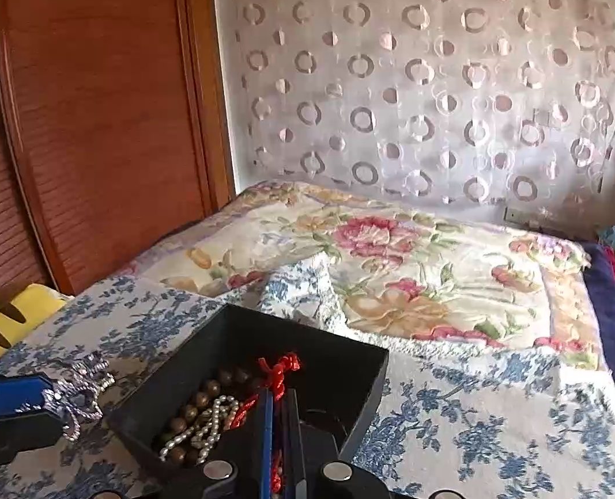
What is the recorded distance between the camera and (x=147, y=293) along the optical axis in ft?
1.27

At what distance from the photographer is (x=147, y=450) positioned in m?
0.15

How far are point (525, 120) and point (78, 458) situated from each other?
210.3cm

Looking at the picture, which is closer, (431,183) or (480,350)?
(480,350)

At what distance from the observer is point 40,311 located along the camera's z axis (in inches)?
20.64

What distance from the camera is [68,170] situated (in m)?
0.80

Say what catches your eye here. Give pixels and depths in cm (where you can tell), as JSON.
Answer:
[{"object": "red cord bracelet", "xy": [277, 371]}, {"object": "circle-patterned curtain", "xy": [423, 86], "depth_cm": 172.7}, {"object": "blue-flowered bedspread", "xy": [538, 460], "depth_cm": 17.7}, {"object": "black box", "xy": [354, 385], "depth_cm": 21.8}, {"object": "floral quilt", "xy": [400, 265], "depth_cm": 98.1}]

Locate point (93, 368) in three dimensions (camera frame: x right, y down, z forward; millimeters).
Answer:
(-99, 52, 135)

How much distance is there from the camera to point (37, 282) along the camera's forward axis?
2.505ft

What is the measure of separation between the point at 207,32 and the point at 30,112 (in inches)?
62.90

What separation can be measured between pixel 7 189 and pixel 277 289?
0.74m

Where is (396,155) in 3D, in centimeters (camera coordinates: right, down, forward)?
(51.1, -55.5, 196.3)

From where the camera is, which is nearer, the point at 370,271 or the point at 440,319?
the point at 440,319

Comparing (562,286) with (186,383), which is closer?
(186,383)

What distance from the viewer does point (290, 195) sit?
1.40m

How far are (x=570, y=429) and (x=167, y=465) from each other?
0.937 feet

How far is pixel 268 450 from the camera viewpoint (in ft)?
0.26

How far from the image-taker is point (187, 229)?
1138mm
